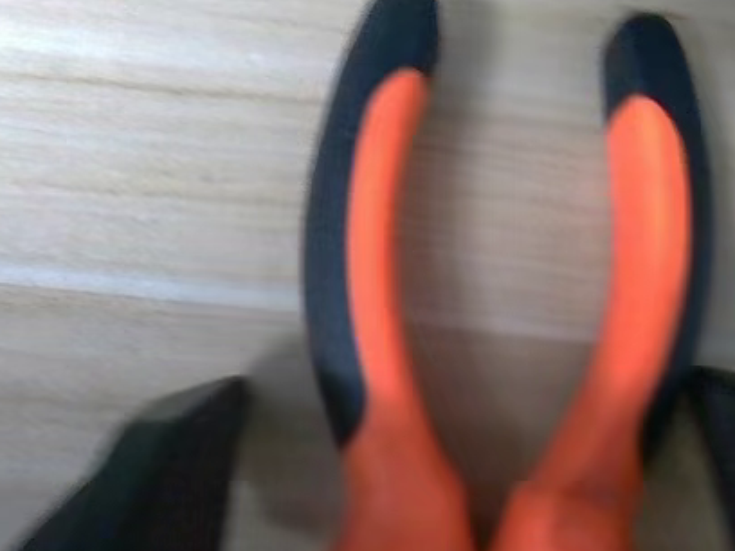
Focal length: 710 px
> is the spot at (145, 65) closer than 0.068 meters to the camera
no
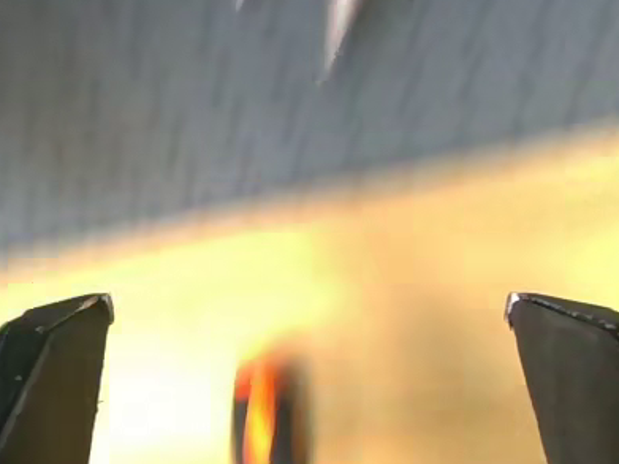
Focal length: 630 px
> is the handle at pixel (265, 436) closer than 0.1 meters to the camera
no
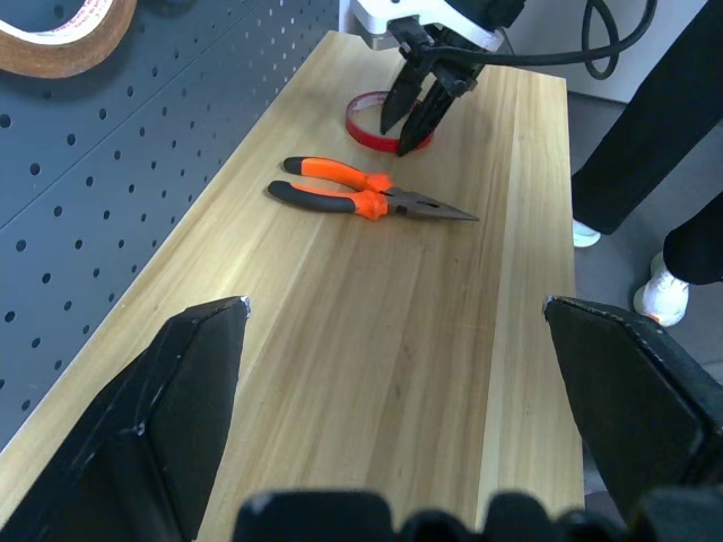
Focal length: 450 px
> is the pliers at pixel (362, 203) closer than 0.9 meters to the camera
yes
